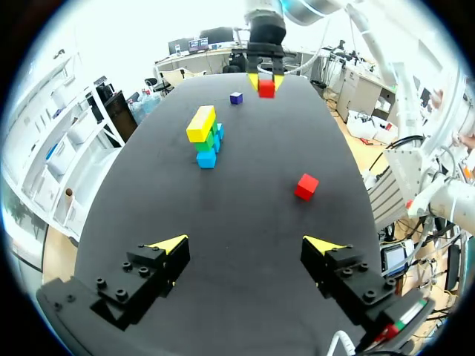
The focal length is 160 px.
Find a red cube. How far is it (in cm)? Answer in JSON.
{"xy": [307, 185], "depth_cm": 25.1}
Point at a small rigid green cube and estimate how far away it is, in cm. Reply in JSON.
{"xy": [205, 146], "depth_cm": 29.1}
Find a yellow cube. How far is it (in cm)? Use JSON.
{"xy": [200, 125], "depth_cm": 26.1}
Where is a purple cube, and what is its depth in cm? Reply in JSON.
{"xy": [236, 96], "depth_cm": 45.1}
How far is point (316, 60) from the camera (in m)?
1.943
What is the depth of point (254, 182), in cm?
29.5
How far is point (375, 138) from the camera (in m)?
1.511
